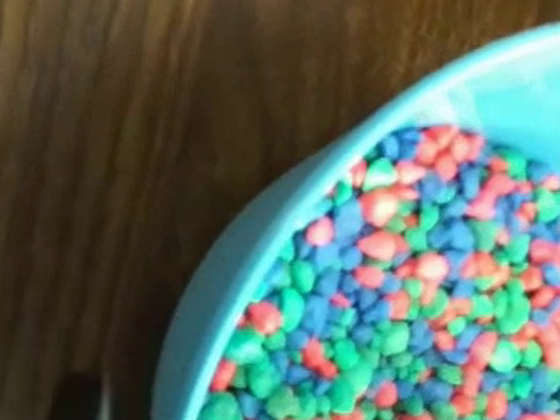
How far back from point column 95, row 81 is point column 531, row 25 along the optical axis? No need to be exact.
6 centimeters
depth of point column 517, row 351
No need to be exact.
26 centimeters
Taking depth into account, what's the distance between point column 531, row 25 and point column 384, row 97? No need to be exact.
5 centimeters
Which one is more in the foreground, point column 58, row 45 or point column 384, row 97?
point column 58, row 45
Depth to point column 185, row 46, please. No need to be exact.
22 centimeters
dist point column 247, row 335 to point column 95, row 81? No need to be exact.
6 centimeters
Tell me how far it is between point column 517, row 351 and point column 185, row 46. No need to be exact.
11 centimeters
